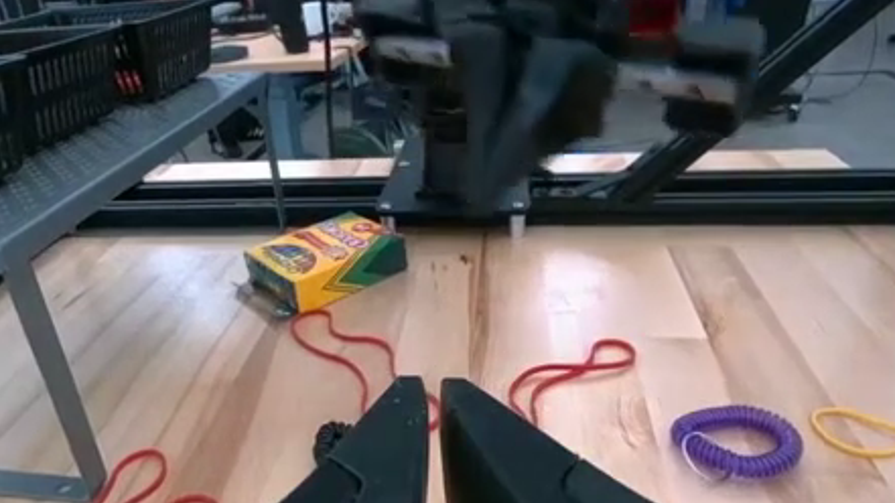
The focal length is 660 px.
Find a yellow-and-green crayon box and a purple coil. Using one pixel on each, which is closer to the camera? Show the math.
Yellow-and-green crayon box: pixel (335, 258), depth ~ 46.4 cm
Purple coil: pixel (723, 416), depth ~ 32.1 cm
Comparison: 32.1 < 46.4
Answer: purple coil
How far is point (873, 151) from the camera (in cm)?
261.3
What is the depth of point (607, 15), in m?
0.281
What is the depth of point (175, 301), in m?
0.486
